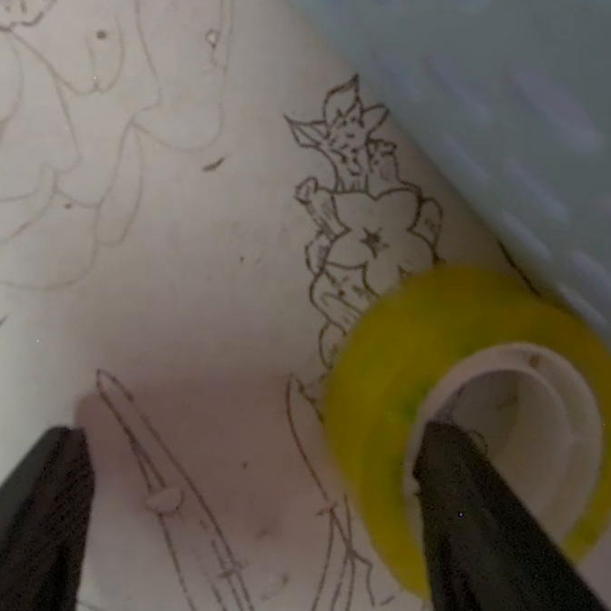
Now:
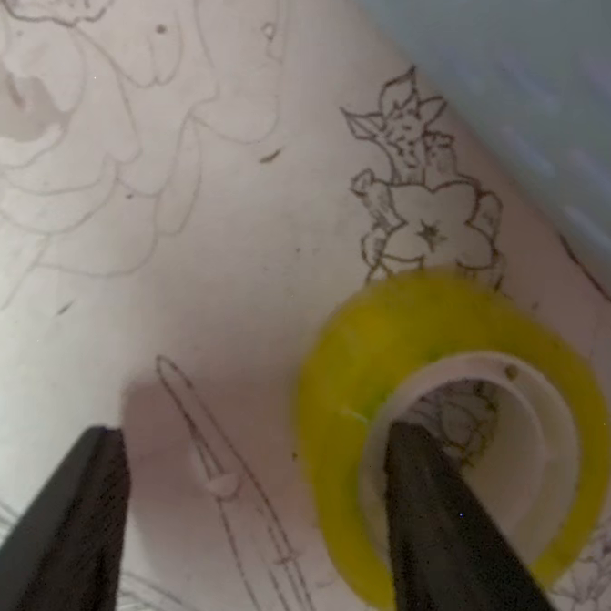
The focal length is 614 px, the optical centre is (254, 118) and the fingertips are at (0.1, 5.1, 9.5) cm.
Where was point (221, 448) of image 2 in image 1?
[163, 462]
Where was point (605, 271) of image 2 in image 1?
[541, 276]
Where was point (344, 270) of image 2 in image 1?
[288, 278]
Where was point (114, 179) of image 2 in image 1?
[52, 189]
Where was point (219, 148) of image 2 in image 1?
[162, 157]
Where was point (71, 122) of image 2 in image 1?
[6, 130]
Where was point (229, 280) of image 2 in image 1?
[171, 291]
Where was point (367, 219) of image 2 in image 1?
[311, 227]
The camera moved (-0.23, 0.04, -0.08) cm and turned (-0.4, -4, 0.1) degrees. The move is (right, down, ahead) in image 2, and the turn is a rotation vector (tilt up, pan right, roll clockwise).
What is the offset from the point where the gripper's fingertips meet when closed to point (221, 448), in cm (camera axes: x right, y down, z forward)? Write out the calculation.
Same point in image 1: (163, 462)
Lens distortion: small
Corrected for the turn = (163, 462) rotated by (0.4, 4, -0.1) degrees = (207, 454)
Shift in x = 207 − 221 = -14 px
Pixels from centre = 207 − 254 = -47 px
Depth = (focal length × move right − pixels from centre × move ahead) ÷ shift = (614 × (-0.23) − (-47) × (-0.08)) ÷ (-14) = (-141.22 − 3.76) ÷ (-14) = -144.98 ÷ (-14) = 10.4 cm
Right of the camera ≈ -0.6 cm
Down from the camera ≈ 5.2 cm
Offset = (right, down, depth) − fingertips = (-0.6, 5.2, 10.4) − (0.1, 5.1, 9.5) = (-0.7, 0.1, 0.9) cm
Between the fingers? maybe
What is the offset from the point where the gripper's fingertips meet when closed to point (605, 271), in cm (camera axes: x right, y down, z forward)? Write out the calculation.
Same point in image 1: (541, 276)
Lens distortion: small
Corrected for the turn = (541, 276) rotated by (0.4, 4, -0.1) degrees = (595, 277)
Shift in x = 595 − 605 = -10 px
Pixels from centre = 595 − 254 = 341 px
Depth = (focal length × move right − pixels from centre × move ahead) ÷ shift = (614 × (-0.23) − 341 × (-0.08)) ÷ (-10) = (-141.22 − (-27.28)) ÷ (-10) = -113.94 ÷ (-10) = 11.4 cm
Right of the camera = (x − centre x) × depth ÷ focal length = (605 − 254) × 11.4 ÷ 614 = 6.5 cm
Down from the camera = (y − centre y) × depth ÷ focal length = (271 − 118) × 11.4 ÷ 614 = 2.8 cm
Offset = (right, down, depth) − fingertips = (6.5, 2.8, 11.4) − (0.1, 5.1, 9.5) = (6.4, -2.3, 1.9) cm
Between the fingers? no
